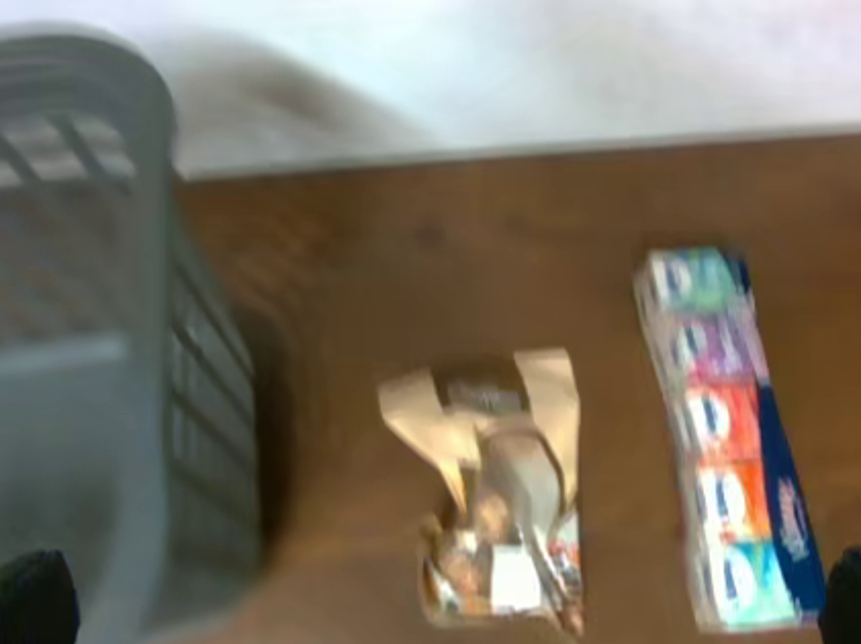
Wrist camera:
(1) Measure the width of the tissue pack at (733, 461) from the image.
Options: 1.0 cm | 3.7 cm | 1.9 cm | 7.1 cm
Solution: 7.1 cm
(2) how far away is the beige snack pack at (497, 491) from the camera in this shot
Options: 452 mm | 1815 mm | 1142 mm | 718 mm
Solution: 452 mm
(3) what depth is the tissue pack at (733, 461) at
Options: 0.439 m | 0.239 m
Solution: 0.439 m
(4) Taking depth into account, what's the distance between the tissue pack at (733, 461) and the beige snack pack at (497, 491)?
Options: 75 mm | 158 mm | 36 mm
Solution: 158 mm
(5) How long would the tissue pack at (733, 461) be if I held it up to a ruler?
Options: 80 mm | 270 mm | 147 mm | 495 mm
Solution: 270 mm
